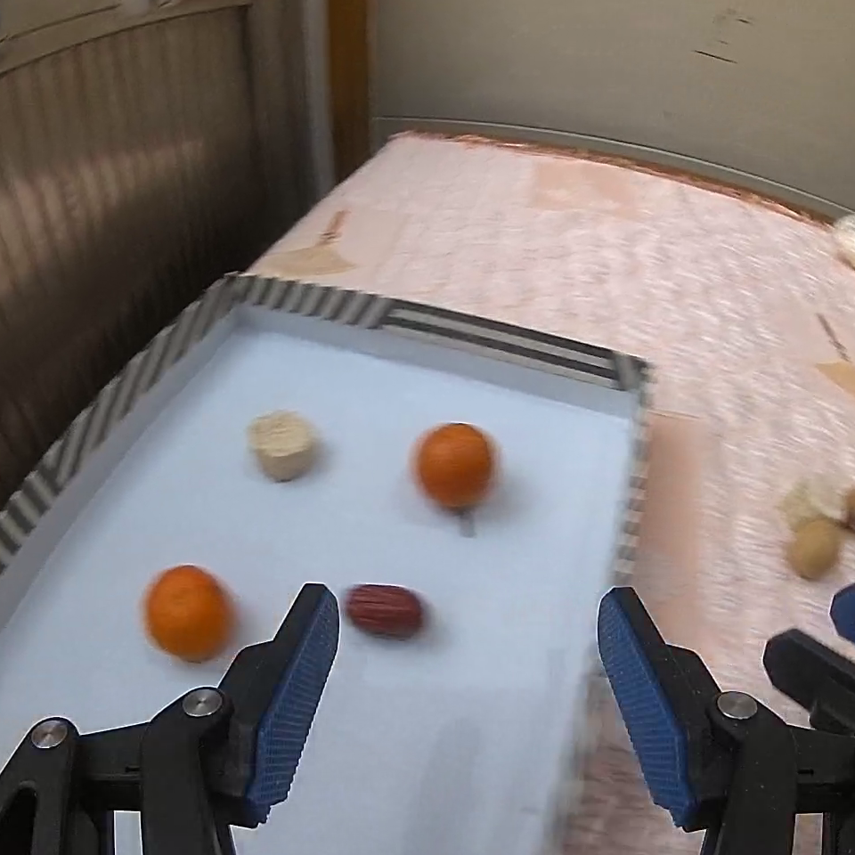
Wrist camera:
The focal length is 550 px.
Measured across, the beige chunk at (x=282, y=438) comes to 2.7 cm.
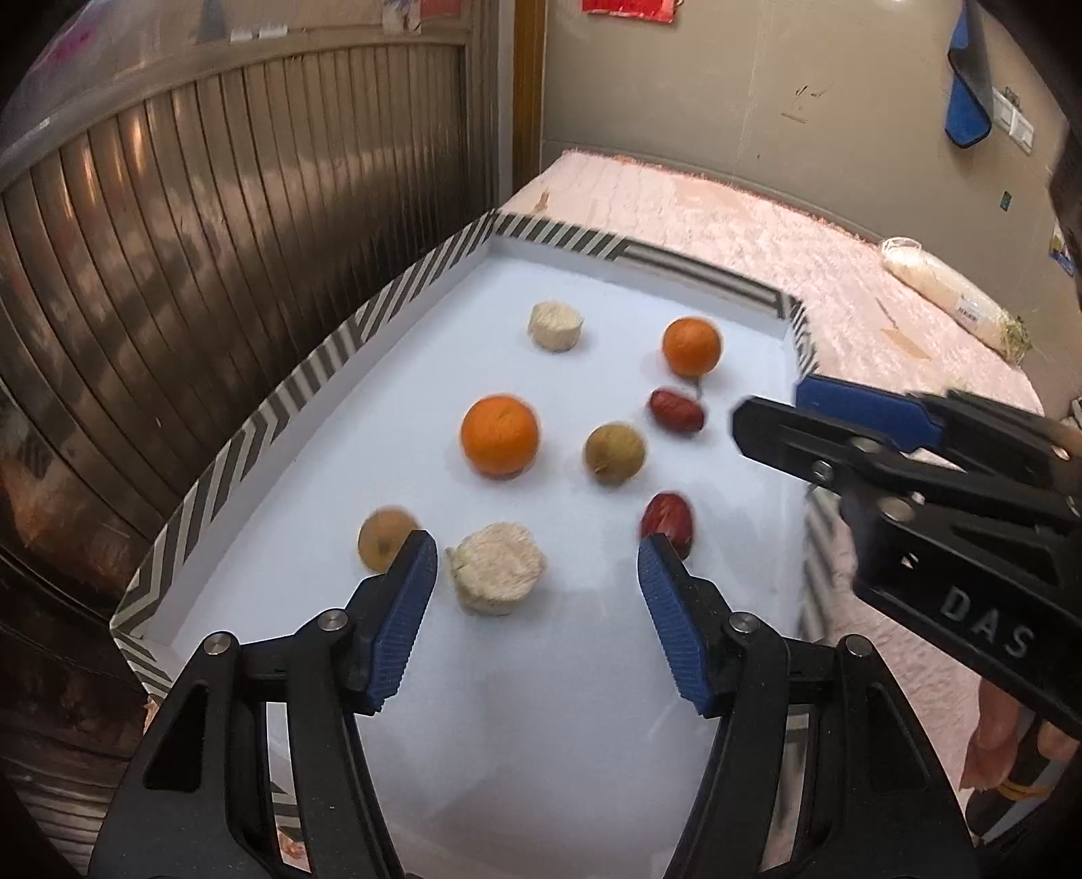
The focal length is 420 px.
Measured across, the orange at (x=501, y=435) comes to 3.0 cm.
